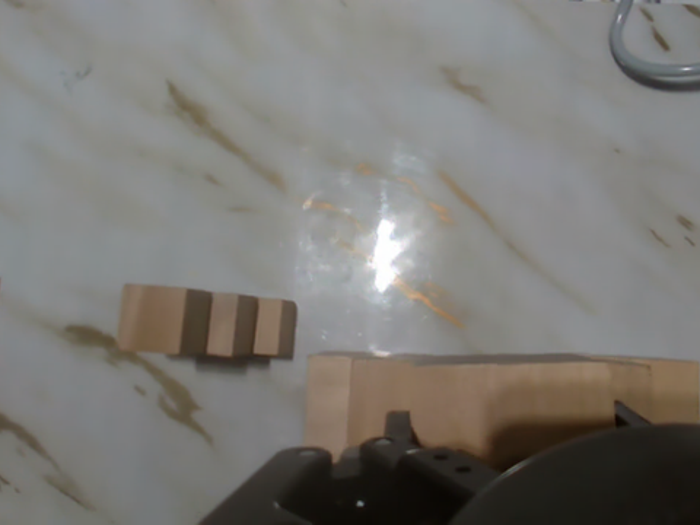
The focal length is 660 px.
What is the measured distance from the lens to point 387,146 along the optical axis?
1.272ft

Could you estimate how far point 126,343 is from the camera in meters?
0.301

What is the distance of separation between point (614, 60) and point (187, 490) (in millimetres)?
346

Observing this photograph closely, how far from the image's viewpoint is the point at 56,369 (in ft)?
1.303

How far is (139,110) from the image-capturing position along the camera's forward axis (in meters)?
0.410

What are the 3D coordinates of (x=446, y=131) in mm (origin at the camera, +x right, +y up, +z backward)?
(57, 77, -384)

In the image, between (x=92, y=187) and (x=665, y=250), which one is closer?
(x=665, y=250)

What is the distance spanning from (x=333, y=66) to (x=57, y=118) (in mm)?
171

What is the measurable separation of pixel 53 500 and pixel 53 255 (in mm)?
141

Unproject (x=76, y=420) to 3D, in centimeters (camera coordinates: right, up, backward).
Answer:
(-15.7, -9.1, -39.2)

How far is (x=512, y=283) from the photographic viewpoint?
0.369 meters

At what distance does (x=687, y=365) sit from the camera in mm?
298

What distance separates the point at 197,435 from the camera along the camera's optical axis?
15.05 inches

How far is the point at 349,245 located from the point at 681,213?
18.9 cm

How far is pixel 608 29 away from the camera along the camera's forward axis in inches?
14.87

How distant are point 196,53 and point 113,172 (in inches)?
3.47

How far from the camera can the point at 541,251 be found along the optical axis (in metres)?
0.369

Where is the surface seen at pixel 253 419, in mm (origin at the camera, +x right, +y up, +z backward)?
(-55, -89, -379)

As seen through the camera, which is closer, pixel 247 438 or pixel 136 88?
pixel 247 438

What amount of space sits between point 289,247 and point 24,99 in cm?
19.0

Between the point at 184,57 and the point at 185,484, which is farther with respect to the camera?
the point at 184,57
